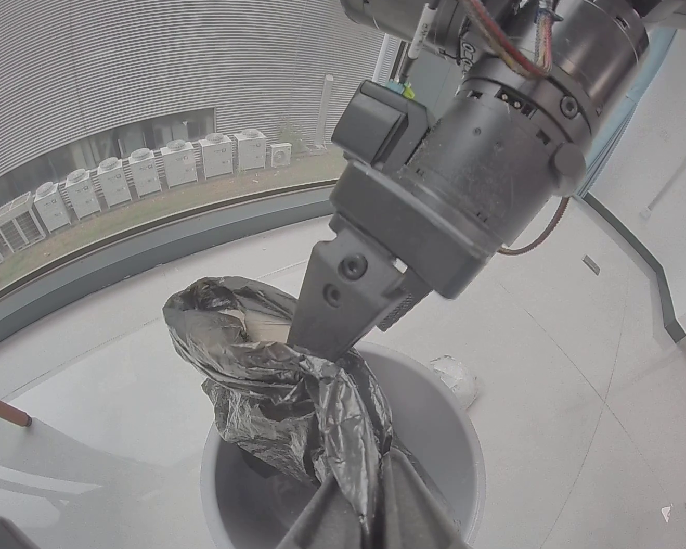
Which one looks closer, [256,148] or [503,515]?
[503,515]

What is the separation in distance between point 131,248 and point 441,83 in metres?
0.769

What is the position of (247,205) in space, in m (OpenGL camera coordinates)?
(-0.229, 0.168, -0.638)

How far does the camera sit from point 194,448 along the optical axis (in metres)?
0.322

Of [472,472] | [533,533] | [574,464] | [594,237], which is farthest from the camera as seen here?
[594,237]

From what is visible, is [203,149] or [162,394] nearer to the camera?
[162,394]

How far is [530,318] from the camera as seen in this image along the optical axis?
65.5 cm

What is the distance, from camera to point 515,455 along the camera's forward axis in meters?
0.385

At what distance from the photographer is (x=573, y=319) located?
0.703m

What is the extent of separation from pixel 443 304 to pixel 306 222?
40.8 cm

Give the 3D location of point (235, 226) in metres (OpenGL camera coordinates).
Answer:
(-0.242, 0.111, -0.596)

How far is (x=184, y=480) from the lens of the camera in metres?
0.287

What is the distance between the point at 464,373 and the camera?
443 mm

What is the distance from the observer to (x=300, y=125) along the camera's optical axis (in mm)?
611

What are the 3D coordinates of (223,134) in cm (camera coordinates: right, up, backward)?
(-24.9, 29.6, -51.9)

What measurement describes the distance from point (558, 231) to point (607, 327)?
0.593 meters

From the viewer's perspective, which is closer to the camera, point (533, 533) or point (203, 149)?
point (533, 533)

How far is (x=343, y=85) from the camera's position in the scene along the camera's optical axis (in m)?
0.594

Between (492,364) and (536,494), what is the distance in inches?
11.46

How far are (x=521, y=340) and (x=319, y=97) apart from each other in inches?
30.54

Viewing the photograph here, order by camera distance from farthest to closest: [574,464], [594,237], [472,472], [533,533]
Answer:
[594,237] > [574,464] > [533,533] > [472,472]

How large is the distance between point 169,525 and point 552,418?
75.7 cm

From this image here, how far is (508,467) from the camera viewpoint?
1.206ft
